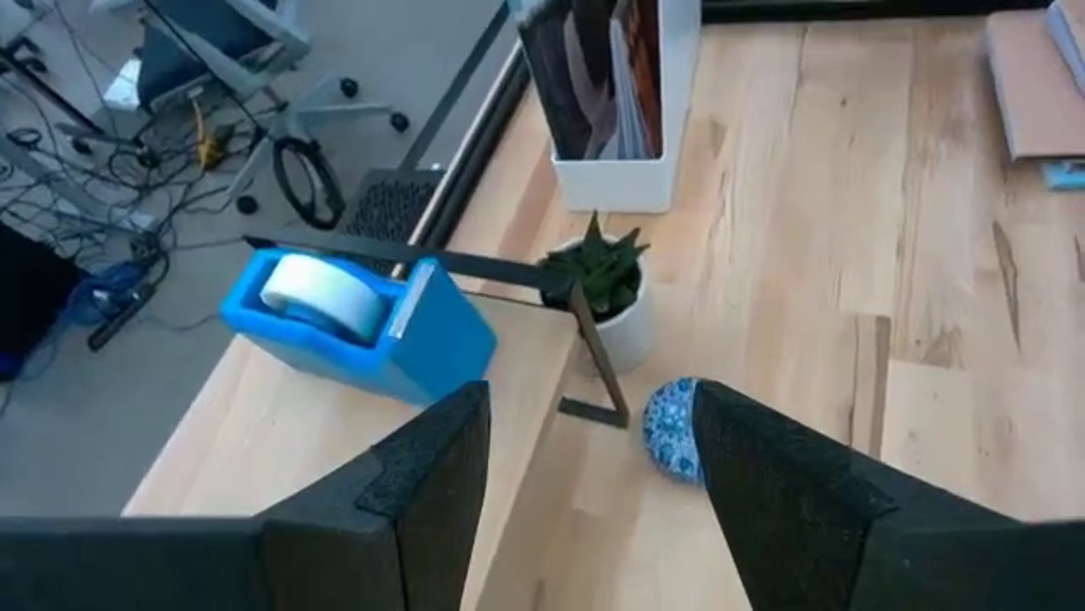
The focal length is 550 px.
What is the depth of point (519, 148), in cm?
54.8
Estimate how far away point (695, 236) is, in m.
0.44
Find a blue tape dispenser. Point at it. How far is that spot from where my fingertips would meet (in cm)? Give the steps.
Where the fingertips would meet: at (597, 407), depth ≈ 11.0 cm
Blue tape dispenser: at (348, 314), depth ≈ 23.6 cm
Ahead = object depth − fingertip depth = 23.6 − 11.0 = 12.6 cm
Right of the fingertips ≈ -9.6 cm
Down from the fingertips ≈ -1.7 cm
Total distance = √(ahead² + right² + down²) = √(12.6² + (-9.6)² + (-1.7)²) = 15.9 cm
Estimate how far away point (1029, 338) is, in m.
0.34
